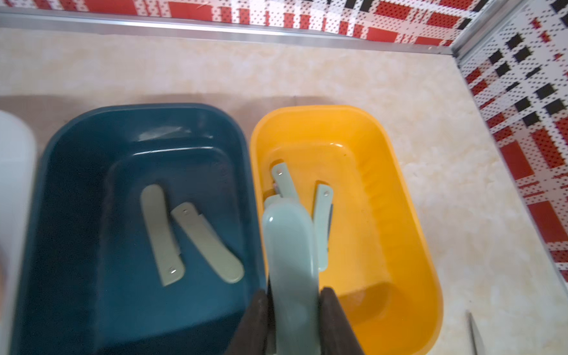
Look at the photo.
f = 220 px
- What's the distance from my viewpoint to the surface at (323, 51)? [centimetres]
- Maybe 37.6 cm.
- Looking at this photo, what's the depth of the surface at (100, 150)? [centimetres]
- Looks like 22.7 cm.
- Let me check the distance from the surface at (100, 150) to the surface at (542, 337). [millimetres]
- Around 580 mm, point to point.
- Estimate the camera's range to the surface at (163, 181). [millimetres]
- Roughly 253 mm.
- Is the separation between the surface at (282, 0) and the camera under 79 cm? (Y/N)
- Y
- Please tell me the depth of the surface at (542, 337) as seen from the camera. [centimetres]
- Looks like 27.4 cm.
